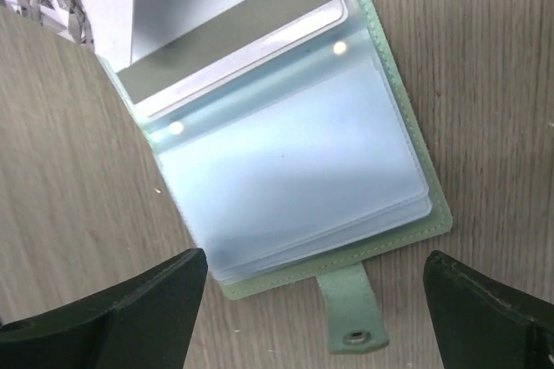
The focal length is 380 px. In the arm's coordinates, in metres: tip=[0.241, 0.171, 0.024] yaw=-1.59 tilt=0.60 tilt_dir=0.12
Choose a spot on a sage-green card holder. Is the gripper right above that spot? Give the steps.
Sage-green card holder: pixel (283, 133)
Going straight down, the gripper lands at: (311, 257)
Gap right in the image ≈ -0.011 m
Gap up in the image ≈ 0.048 m
Image right, in the arm's axes = (cos(yaw), sin(yaw)) = (cos(-1.59), sin(-1.59)) = (-0.019, -1.000)
Image up, in the arm's axes = (-sin(yaw), cos(yaw)) = (1.000, -0.019)
Move = gap right * image right + gap up * image up = -0.011 * (-0.019, -1.000) + 0.048 * (1.000, -0.019) = (0.048, 0.010) m
Goal = tip + move = (0.241, 0.171) + (0.048, 0.010) = (0.289, 0.181) m
Length of the move = sqrt(0.048^2 + 0.010^2) = 0.049 m
Lined up (within 0.02 m)? 0.049 >= 0.02, so no
